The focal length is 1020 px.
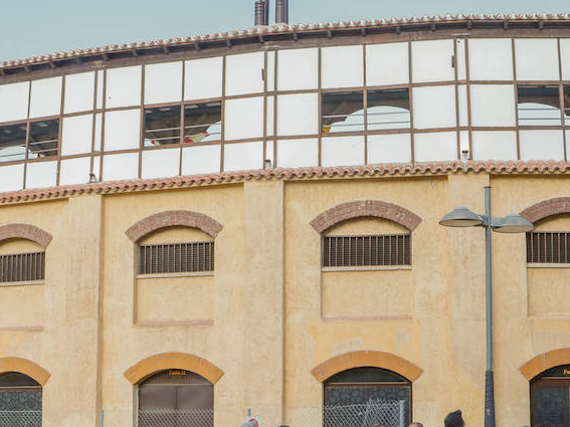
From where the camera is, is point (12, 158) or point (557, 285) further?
point (12, 158)

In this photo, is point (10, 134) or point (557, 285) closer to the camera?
point (557, 285)

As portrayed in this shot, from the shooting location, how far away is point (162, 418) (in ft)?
73.8

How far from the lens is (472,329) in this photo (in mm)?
20703

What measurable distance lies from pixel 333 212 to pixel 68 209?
6.28m

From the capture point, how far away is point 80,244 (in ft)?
76.7

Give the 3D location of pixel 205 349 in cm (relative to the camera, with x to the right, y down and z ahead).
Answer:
(-174, 298, 2223)

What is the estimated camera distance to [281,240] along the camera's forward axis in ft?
72.1

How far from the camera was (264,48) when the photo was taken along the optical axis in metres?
23.2

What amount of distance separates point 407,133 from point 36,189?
8.81 meters

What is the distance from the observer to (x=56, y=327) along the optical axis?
23.4 meters

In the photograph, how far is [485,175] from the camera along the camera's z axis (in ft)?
70.1

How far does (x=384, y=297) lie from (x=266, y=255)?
2689mm

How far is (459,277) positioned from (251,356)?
15.4 feet

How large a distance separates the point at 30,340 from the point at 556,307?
11953 millimetres

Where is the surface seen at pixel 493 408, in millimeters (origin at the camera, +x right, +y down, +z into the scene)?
(3154, 2950, 15118)

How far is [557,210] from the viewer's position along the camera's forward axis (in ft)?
69.6

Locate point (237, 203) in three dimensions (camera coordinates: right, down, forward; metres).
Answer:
(-1.04, -0.21, 22.65)

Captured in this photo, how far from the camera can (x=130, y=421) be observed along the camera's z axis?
2244 centimetres

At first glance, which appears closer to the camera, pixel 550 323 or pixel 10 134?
pixel 550 323

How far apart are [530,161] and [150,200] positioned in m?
8.46
